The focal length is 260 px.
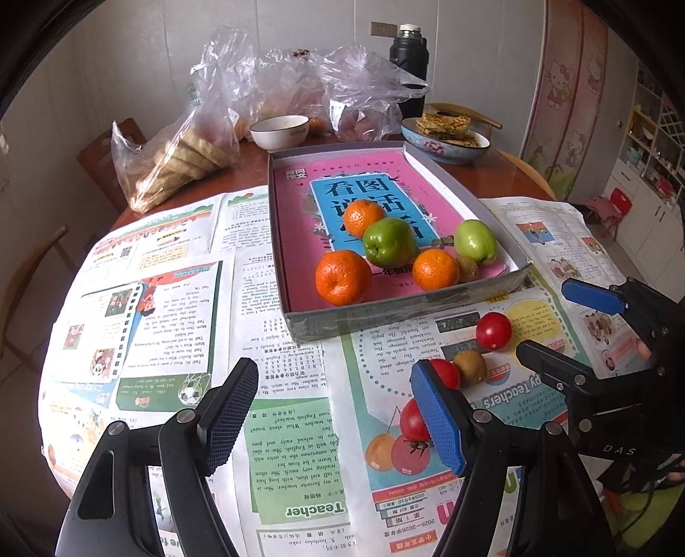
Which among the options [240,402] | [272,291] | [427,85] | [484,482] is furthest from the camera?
[427,85]

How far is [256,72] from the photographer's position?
1.134 ft

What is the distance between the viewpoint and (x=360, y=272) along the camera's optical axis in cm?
18.4

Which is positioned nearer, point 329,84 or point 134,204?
point 134,204

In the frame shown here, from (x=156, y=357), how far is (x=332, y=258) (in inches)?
6.94

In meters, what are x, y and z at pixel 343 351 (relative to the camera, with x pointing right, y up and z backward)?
(0.005, -0.044, -0.195)

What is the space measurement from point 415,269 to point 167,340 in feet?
0.740

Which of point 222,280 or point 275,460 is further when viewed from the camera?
point 222,280

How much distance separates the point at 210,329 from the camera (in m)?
0.208

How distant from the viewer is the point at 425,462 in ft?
0.457

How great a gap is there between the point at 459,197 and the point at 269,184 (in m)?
0.233

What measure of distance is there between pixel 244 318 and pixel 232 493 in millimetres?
142

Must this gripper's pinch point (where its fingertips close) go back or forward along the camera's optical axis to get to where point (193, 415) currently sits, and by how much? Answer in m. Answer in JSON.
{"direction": "back", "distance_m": 0.060}

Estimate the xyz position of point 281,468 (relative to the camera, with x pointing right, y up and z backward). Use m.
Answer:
(-0.036, -0.113, -0.141)

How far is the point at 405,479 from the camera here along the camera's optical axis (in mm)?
133

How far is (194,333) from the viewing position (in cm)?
20.5

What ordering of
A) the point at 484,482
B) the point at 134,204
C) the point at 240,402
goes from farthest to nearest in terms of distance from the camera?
1. the point at 134,204
2. the point at 240,402
3. the point at 484,482

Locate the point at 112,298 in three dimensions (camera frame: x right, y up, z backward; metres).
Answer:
(-0.270, -0.006, -0.232)

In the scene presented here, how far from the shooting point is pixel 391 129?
43.6cm

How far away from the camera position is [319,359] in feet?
0.629

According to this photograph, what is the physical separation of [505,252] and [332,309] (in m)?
0.193

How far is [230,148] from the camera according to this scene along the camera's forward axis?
39.5 cm

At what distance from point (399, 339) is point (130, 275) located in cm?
31.7

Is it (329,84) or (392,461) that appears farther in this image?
(329,84)

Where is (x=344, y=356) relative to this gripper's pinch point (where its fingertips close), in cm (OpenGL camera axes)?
(0.6, -1.2, -6.1)

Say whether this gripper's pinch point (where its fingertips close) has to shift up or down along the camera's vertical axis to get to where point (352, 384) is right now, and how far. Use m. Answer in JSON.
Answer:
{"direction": "down", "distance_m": 0.029}

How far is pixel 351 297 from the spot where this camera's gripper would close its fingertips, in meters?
0.063
